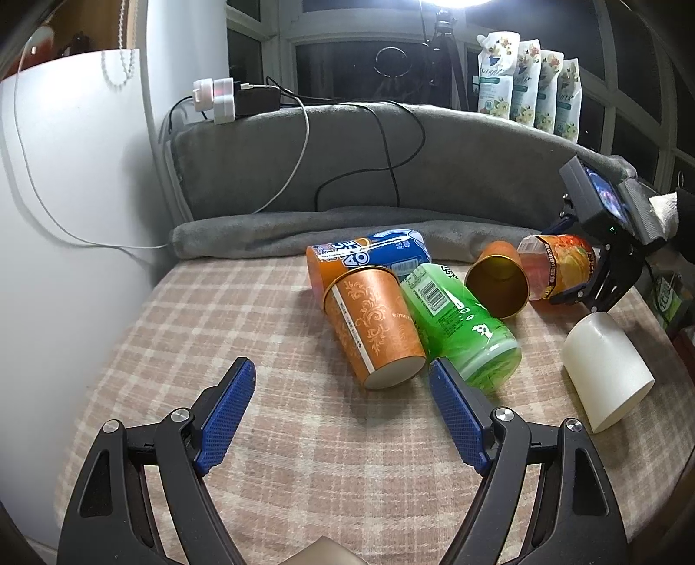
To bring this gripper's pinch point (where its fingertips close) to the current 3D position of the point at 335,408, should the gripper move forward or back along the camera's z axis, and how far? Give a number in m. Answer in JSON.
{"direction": "forward", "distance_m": 0.063}

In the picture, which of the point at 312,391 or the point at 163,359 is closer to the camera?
the point at 312,391

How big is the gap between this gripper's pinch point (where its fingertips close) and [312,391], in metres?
0.09

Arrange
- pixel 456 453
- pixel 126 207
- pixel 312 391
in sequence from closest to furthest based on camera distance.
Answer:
1. pixel 456 453
2. pixel 312 391
3. pixel 126 207

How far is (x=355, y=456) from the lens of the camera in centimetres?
16.2

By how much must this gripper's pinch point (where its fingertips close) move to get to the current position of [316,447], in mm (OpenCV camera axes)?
(-18, 79, 37)

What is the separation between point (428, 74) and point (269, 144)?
935mm

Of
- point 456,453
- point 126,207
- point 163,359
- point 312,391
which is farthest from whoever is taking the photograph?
point 126,207

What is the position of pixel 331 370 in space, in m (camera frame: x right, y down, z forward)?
(-0.010, 0.070, 0.223)

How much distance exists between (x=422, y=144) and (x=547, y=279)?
0.22m

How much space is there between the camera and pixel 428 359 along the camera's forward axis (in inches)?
8.32

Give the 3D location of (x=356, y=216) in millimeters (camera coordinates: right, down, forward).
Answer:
(19, -99, 354)

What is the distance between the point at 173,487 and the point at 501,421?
0.10 meters

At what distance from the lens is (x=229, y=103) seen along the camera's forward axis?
272 mm

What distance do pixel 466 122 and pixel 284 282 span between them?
31.5cm

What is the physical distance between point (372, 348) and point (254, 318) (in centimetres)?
14.7

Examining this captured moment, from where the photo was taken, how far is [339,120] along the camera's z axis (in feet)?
0.96

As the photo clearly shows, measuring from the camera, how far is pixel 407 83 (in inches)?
32.56

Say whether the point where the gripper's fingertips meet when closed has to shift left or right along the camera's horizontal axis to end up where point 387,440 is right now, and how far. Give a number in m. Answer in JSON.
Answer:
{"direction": "right", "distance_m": 0.033}

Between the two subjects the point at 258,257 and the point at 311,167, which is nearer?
the point at 311,167

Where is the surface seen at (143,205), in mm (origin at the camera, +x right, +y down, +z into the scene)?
(-329, -138, 338)

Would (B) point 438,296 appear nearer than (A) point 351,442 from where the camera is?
No

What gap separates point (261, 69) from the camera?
729 mm

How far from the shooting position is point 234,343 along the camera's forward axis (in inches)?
9.70

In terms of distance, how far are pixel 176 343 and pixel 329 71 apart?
3.665 ft

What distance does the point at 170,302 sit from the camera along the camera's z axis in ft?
0.98

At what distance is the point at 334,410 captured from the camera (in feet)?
0.63
